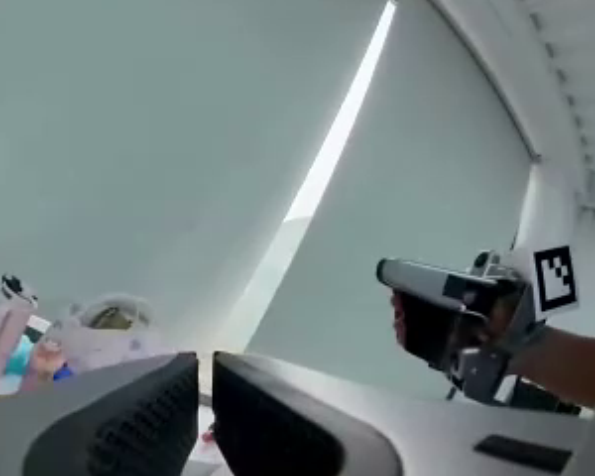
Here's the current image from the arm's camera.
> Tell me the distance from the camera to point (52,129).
The distance between the camera and point (52,129) comes out to 584 mm.
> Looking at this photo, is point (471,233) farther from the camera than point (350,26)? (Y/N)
Y
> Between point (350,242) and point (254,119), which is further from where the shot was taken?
For point (254,119) versus point (350,242), the deeper object is point (350,242).
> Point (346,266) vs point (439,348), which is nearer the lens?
Of point (346,266) and point (439,348), nearest the camera position is point (439,348).
